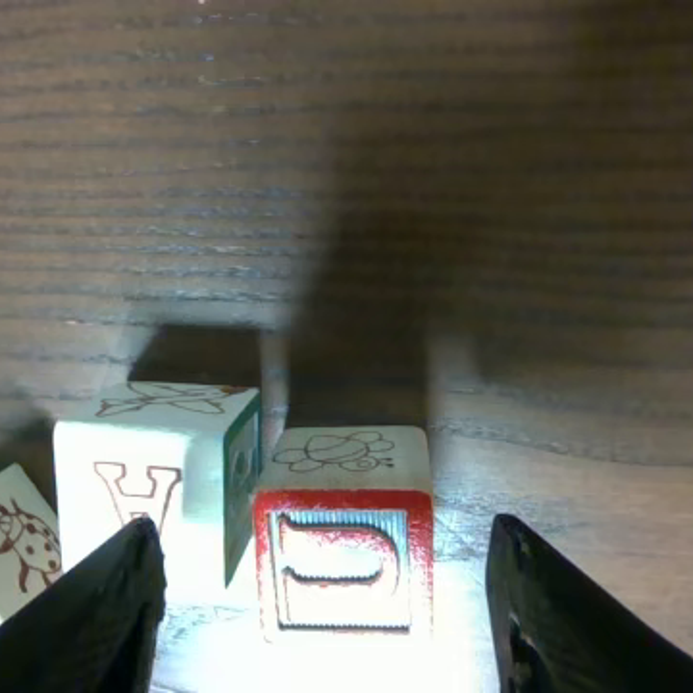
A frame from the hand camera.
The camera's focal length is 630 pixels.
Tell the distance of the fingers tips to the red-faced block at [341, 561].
The red-faced block at [341, 561] is 0.3 inches away.
